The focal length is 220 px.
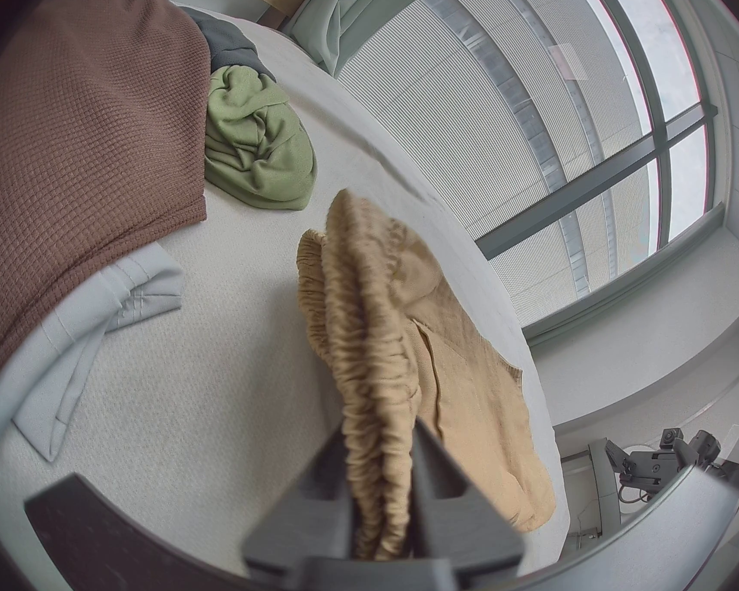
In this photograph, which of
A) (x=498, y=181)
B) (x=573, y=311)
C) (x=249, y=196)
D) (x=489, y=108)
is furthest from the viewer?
(x=573, y=311)

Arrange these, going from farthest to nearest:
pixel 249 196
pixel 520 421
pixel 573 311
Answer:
pixel 573 311
pixel 520 421
pixel 249 196

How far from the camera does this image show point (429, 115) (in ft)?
2.780

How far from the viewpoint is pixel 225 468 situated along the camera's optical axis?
0.196 feet

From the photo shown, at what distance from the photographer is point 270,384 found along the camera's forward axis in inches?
3.53

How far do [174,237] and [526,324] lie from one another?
2226 mm

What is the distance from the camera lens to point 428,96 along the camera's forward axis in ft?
2.564

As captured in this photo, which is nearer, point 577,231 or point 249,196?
point 249,196

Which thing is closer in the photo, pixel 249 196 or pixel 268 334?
pixel 268 334

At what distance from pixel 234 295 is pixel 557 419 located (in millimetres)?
2161

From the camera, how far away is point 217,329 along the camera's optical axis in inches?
3.30

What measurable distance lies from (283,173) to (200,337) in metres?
0.109

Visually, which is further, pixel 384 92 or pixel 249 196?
pixel 384 92

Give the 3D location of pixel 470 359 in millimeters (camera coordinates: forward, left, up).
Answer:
(222, -109, -69)

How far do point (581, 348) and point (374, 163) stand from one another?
2.100 m

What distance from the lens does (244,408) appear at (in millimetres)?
77

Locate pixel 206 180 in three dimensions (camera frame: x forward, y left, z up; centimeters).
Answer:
(10.8, 9.8, 6.9)

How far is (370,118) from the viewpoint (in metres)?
0.705

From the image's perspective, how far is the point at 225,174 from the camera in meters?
0.107

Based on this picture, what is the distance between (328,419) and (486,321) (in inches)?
16.76

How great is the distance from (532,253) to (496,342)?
122.8 cm

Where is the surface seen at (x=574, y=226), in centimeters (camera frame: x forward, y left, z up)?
(107.8, -132.1, 45.6)

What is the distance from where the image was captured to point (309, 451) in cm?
8.6
